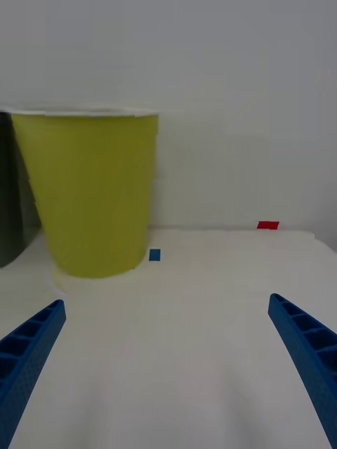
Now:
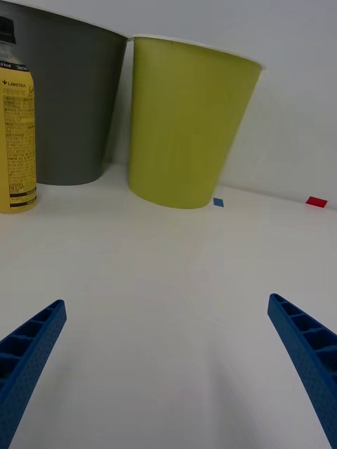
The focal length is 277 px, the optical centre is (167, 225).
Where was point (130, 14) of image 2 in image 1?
[19, 79]
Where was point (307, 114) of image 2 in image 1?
[232, 142]
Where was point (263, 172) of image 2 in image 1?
[204, 207]
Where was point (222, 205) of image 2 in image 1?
[158, 258]
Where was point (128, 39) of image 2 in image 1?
[9, 113]
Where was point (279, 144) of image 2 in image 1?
[212, 176]
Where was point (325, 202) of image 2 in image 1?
[277, 223]
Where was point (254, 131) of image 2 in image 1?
[183, 169]
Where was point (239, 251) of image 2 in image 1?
[168, 325]
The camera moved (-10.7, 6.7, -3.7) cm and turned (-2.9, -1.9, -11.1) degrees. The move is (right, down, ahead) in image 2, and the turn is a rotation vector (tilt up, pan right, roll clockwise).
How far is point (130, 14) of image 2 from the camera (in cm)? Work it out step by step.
Same point in image 1: (19, 79)
Lens distortion: small
With the camera's turn undone = (19, 79) rotated by (2.9, 1.9, 11.1) degrees = (59, 37)
Disparity in x = 59 − 130 = -71 px
Pixels from centre = 59 − 167 = -108 px
Depth = (focal length × move right − pixels from centre × move ahead) ÷ disparity = (277 × (-10.7) − (-108) × (-3.7)) ÷ (-71) = (-2963.9 − 399.6) ÷ (-71) = -3363.5 ÷ (-71) = 47.4 cm
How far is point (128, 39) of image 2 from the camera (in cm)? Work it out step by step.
Same point in image 1: (9, 113)
Lens distortion: small
With the camera's turn undone = (9, 113) rotated by (2.9, 1.9, 11.1) degrees = (43, 71)
Disparity in x = 43 − 128 = -85 px
Pixels from centre = 43 − 167 = -124 px
Depth = (focal length × move right − pixels from centre × move ahead) ÷ disparity = (277 × (-10.7) − (-124) × (-3.7)) ÷ (-85) = (-2963.9 − 458.8) ÷ (-85) = -3422.7 ÷ (-85) = 40.3 cm
